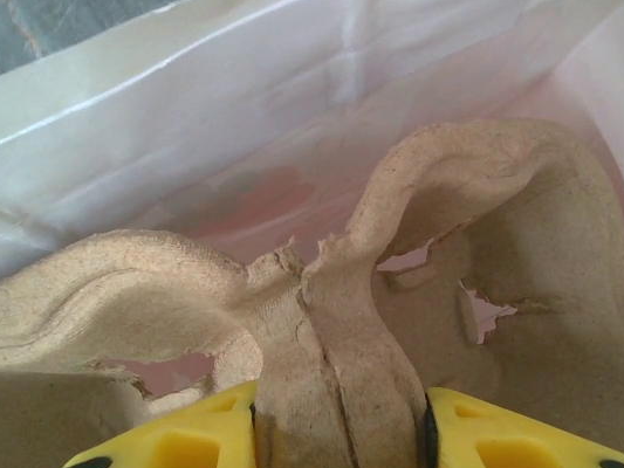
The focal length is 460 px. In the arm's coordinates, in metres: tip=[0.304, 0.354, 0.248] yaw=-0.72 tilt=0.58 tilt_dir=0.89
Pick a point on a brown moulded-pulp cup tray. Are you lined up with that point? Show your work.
Brown moulded-pulp cup tray: at (466, 253)
Spot straight below the gripper: (355, 409)
Error right in the picture ≈ 0.034 m
Error up in the picture ≈ 0.036 m
Picture right, in the arm's axes = (cos(yaw), sin(yaw)) = (cos(-0.72), sin(-0.72)) = (0.752, -0.659)
Picture up, in the arm's axes = (-sin(yaw), cos(yaw)) = (0.659, 0.752)
Move = error right × picture right + error up × picture up = 0.034 × (0.752, -0.659) + 0.036 × (0.659, 0.752) = (0.049, 0.005) m
New position = tip + move = (0.304, 0.354) + (0.049, 0.005) = (0.353, 0.359) m
Distance to move = √(0.049² + 0.005²) = 0.049 m
Lined up (within 0.02 m)? 0.049 ≥ 0.02, so no
